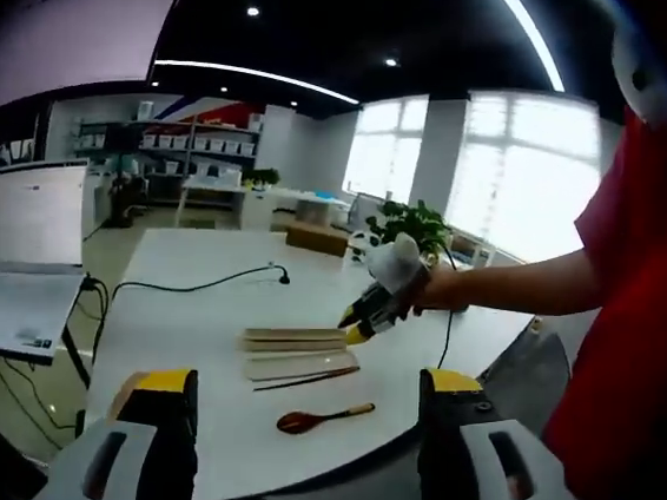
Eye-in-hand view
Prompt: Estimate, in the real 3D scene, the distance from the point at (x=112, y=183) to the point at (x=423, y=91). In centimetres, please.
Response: 517.5 cm

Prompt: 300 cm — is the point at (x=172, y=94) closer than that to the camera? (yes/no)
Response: no

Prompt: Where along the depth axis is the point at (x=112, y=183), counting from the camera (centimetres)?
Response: 281.5 cm

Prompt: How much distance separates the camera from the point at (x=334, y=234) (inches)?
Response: 49.0 in

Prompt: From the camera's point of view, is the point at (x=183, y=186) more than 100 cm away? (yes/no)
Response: yes

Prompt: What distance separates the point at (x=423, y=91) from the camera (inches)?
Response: 119.9 in

